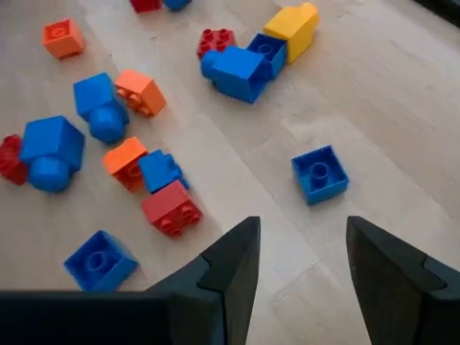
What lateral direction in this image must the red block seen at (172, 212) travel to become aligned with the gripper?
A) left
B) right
B
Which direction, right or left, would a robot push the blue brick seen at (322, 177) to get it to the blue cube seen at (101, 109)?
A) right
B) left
B
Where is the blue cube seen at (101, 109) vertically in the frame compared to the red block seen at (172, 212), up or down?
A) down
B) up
B
